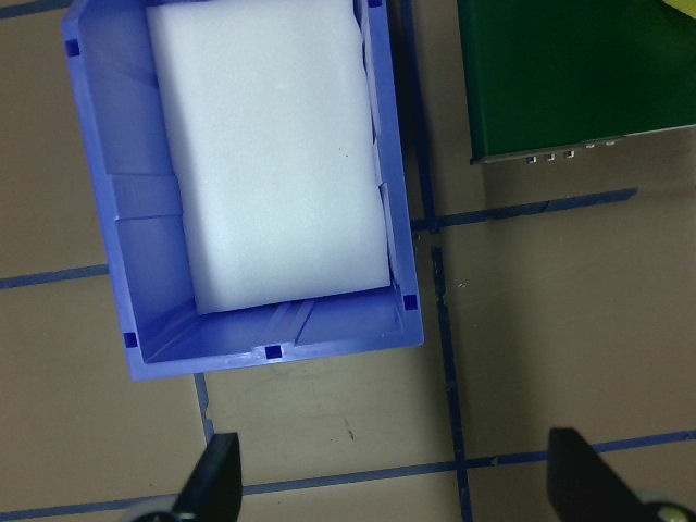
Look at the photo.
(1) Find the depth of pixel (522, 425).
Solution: 48.2 cm
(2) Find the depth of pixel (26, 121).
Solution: 45.9 cm
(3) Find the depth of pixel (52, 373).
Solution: 49.5 cm
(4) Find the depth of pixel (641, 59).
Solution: 36.9 cm
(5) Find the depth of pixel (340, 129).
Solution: 42.5 cm
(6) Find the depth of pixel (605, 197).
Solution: 44.8 cm
